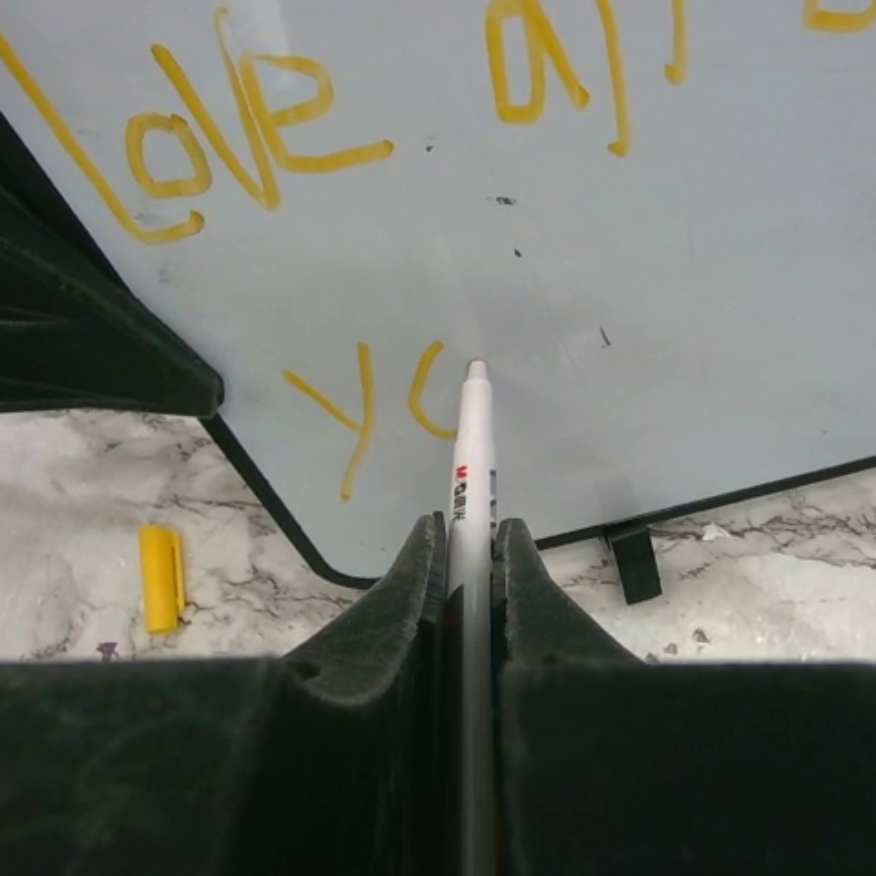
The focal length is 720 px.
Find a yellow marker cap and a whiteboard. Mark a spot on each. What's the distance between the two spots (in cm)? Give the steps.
Yellow marker cap: at (163, 573), depth ≈ 27.3 cm
Whiteboard: at (747, 245), depth ≈ 17.1 cm
Difference in the image plane ≈ 21.4 cm
Depth difference = 27.3 − 17.1 = 10.2 cm
Total distance = √(difference in the image plane² + depth difference²) = √(21.4² + 10.2²) = 23.7 cm
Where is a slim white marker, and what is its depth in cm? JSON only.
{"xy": [475, 466], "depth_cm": 15.6}
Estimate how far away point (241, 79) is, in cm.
13.1
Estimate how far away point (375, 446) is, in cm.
20.4
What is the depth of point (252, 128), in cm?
13.7
